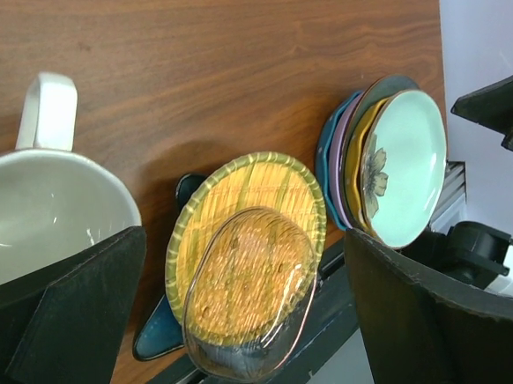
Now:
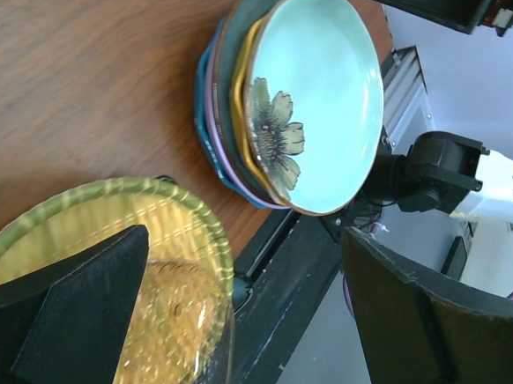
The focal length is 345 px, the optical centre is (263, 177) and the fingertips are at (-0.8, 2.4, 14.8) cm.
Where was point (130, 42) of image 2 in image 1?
[299, 87]
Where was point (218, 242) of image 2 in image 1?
[319, 231]
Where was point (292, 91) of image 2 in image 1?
[388, 151]
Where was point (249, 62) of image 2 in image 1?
[374, 120]
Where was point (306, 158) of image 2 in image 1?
[383, 202]
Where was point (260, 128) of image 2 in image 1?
[366, 166]
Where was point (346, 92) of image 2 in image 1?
[421, 167]
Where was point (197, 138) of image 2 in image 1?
[315, 162]
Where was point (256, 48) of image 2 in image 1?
[380, 113]
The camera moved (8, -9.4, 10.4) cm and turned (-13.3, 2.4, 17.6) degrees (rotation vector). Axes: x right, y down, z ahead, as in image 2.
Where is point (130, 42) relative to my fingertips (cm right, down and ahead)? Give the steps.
Match in image 1: (299, 87)
Lens distortion: small
Corrected for the turn = (299, 87) rotated by (13.3, -2.4, -17.6) degrees = (243, -10)
Shift in x = 243 - 130 = 113 px
Pixels from centre = 243 - 263 = -20 px
Depth = (focal length * move right - pixels from centre * move ahead) / shift = (345 * 8 - (-20) * 10.4) / 113 = (2760 - (-208)) / 113 = 2968 / 113 = 26.3 cm
Right of the camera = (x - centre x) * depth / focal length = (130 - 263) * 26.3 / 345 = -10.1 cm
Down from the camera = (y - centre y) * depth / focal length = (42 - 177) * 26.3 / 345 = -10.3 cm
From the fingertips = (right, down, depth) - fingertips = (-10.1, -10.3, 26.3) - (-0.8, 2.4, 14.8) = (-9.3, -12.7, 11.5) cm
If I closed now, would that point be between the fingertips? no
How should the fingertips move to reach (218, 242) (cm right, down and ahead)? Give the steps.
Match in image 1: (319, 231)
Lens distortion: small
Corrected for the turn = (319, 231) rotated by (13.3, -2.4, -17.6) degrees = (306, 135)
Shift in y = 135 - 242 = -107 px
Pixels from centre = 135 - 177 = -42 px
Depth = (focal length * move down - pixels from centre * move ahead) / shift = (345 * (-9.4) - (-42) * 10.4) / (-107) = (-3243 - (-436.8)) / (-107) = -2806.2 / (-107) = 26.2 cm
Right of the camera = (x - centre x) * depth / focal length = (218 - 263) * 26.2 / 345 = -3.4 cm
Down from the camera = (y - centre y) * depth / focal length = (242 - 177) * 26.2 / 345 = 4.9 cm
From the fingertips = (right, down, depth) - fingertips = (-3.4, 4.9, 26.2) - (-0.8, 2.4, 14.8) = (-2.6, 2.5, 11.4) cm
If I closed now, would that point be between the fingertips? no
